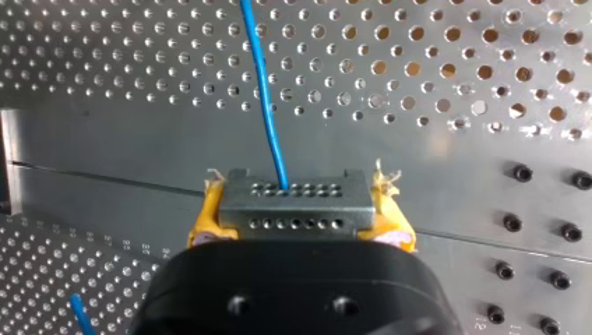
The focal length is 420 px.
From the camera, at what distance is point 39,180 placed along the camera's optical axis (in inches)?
14.93

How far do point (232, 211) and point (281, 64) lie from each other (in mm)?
184

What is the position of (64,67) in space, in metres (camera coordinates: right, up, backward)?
(-0.188, 0.086, -0.343)

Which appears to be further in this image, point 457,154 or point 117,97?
point 117,97

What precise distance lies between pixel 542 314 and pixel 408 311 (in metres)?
0.23

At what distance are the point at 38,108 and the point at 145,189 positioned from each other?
0.12 m

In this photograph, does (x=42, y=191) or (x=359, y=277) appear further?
(x=42, y=191)

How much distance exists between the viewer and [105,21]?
0.32 meters

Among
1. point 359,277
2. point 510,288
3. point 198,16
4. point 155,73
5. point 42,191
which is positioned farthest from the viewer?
point 42,191

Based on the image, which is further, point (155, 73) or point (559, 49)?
point (155, 73)

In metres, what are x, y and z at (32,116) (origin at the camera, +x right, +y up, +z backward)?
(-0.229, 0.049, -0.366)

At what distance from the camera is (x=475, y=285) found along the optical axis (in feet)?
0.87

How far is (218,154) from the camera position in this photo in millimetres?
311

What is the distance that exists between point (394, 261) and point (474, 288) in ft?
0.69

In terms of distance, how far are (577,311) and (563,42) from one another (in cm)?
15.5

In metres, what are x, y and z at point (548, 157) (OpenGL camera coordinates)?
(0.143, 0.009, -0.237)

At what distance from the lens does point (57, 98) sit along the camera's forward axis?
1.157 ft

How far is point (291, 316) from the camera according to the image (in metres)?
0.07

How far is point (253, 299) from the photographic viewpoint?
0.244 ft

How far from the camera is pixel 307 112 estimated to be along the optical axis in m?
0.28

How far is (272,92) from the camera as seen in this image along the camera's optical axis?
0.29 m

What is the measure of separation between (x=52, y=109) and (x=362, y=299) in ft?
1.20

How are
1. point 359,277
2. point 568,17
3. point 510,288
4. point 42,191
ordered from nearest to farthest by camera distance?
point 359,277 → point 568,17 → point 510,288 → point 42,191
